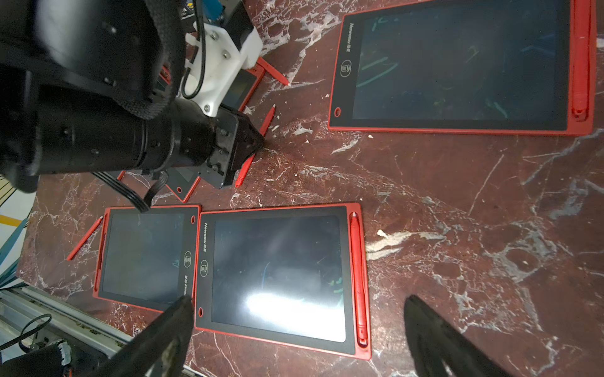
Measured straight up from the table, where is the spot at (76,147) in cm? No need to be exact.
18
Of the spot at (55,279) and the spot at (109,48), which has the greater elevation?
spot at (109,48)
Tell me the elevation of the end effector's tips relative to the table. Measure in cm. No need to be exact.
15
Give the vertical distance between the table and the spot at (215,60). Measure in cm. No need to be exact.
11
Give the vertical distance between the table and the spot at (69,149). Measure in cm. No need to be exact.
18
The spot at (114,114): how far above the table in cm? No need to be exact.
17
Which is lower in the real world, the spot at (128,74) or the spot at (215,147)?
spot at (215,147)
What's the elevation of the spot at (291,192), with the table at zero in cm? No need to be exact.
0
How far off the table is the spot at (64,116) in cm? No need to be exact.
19
